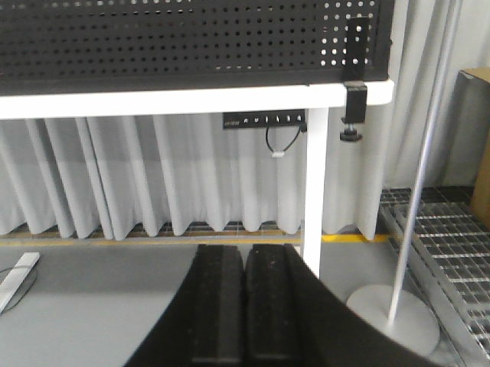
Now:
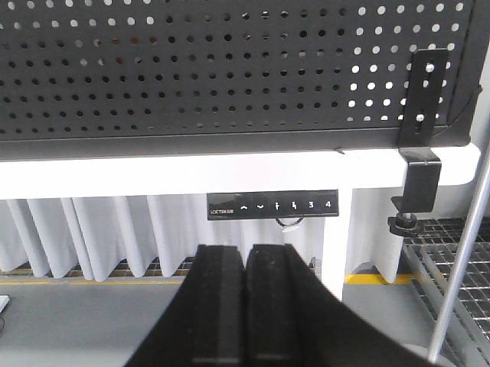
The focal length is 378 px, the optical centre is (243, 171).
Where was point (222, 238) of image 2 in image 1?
[225, 203]
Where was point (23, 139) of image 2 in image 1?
[103, 77]
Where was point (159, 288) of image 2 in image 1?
[171, 247]
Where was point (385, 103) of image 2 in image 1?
[333, 52]
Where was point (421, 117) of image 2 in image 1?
[356, 61]
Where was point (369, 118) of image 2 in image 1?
[324, 62]
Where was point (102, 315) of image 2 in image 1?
[122, 267]
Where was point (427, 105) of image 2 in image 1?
[359, 53]
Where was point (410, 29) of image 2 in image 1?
[345, 4]
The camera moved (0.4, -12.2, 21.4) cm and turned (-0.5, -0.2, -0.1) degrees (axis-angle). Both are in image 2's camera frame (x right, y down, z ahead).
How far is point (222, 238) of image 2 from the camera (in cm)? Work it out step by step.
Same point in image 1: (225, 203)
Lens distortion: small
Without the rotation = (225, 203) rotated by (0.5, 0.2, 0.1) degrees = (226, 200)
Disparity in y = 200 - 238 = -38 px
Pixels from centre = 200 - 171 = 29 px
Depth = (focal length · move down - pixels from centre · move ahead) / disparity = (378 · (-12.2) - 29 · 21.4) / (-38) = (-4611.6 - 620.6) / (-38) = -5232.2 / (-38) = 137.7 cm
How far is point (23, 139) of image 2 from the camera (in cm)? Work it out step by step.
Same point in image 1: (103, 77)
Lens distortion: small
Without the rotation = (103, 77) rotated by (0.5, 0.2, 0.1) degrees = (104, 73)
Disparity in x = 104 - 23 = 81 px
Pixels from centre = 104 - 243 = -139 px
Depth = (focal length · move right - pixels from centre · move ahead) / disparity = (378 · 0.4 - (-139) · 21.4) / 81 = (151.2 - (-2974.6)) / 81 = 3125.8 / 81 = 38.6 cm
